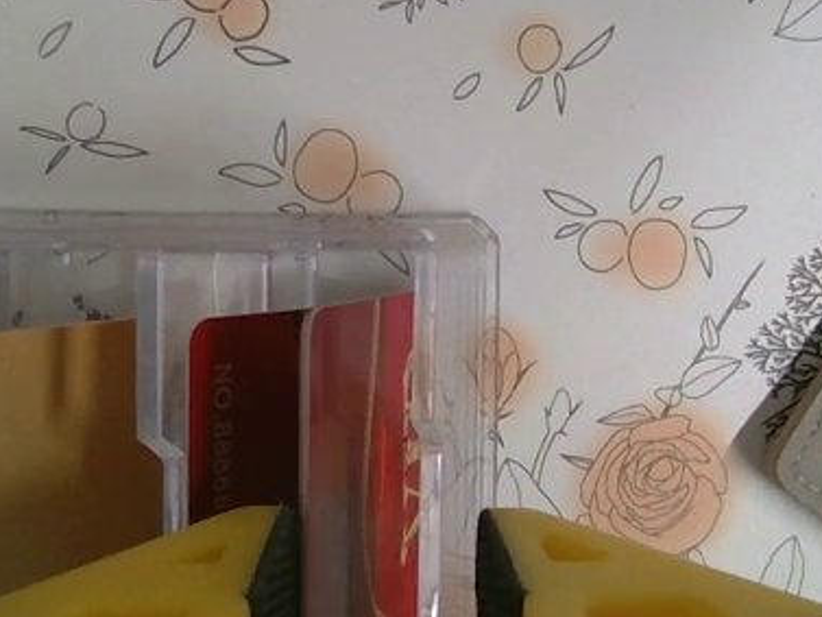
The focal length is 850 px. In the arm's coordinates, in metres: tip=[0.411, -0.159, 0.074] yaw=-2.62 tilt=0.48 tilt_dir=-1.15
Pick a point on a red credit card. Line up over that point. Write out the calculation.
Red credit card: pixel (354, 410)
Spot straight below the gripper: (385, 532)
Offset right in the picture ≈ -0.003 m
Offset up in the picture ≈ 0.015 m
Picture right, in the arm's axes = (cos(yaw), sin(yaw)) = (cos(-2.62), sin(-2.62)) = (-0.867, -0.498)
Picture up, in the arm's axes = (-sin(yaw), cos(yaw)) = (0.498, -0.867)
Move = offset right × picture right + offset up × picture up = -0.003 × (-0.867, -0.498) + 0.015 × (0.498, -0.867) = (0.010, -0.012) m
New position = tip + move = (0.411, -0.159) + (0.010, -0.012) = (0.421, -0.171) m
Length of the move = √(0.010² + (-0.012)²) = 0.016 m
Already lined up (within 0.02 m)? 0.016 < 0.02, so yes
